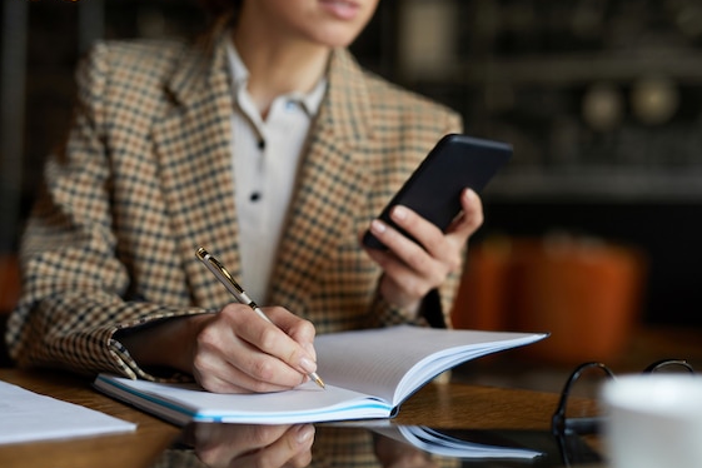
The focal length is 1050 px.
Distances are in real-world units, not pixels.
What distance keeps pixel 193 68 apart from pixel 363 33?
438cm

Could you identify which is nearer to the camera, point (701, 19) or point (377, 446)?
point (377, 446)

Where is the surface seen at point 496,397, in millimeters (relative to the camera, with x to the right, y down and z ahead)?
(147, 166, 1062)

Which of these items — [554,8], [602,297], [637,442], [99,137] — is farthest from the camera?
[554,8]

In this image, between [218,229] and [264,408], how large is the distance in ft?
2.24

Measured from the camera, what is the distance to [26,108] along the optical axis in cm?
566

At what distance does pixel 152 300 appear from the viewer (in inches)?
58.1

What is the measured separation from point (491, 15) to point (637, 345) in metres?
2.02

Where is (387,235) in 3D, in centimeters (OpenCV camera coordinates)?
(4, 0, 121)

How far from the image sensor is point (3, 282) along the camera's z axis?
13.2 ft

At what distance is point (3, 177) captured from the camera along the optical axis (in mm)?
5355

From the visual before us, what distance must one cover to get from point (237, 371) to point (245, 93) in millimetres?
751

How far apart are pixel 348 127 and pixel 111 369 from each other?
653 millimetres

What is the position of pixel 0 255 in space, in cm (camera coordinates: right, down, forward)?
(-153, 10, 458)

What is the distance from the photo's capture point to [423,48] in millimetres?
5966

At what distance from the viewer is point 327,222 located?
60.6 inches

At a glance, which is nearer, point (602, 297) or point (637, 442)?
point (637, 442)

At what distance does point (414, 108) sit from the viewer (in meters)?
1.68

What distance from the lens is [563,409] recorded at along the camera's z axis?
0.86 metres

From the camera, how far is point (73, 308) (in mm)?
1245

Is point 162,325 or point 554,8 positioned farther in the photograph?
point 554,8

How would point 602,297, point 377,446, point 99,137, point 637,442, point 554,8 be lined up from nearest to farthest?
1. point 637,442
2. point 377,446
3. point 99,137
4. point 602,297
5. point 554,8

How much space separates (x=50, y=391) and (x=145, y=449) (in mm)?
335
